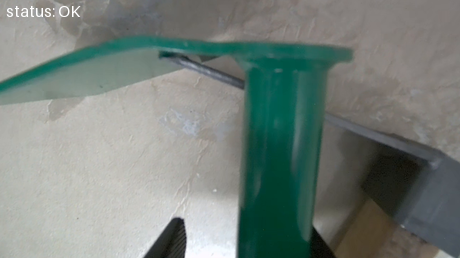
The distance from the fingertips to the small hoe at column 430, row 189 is 0.074 m.
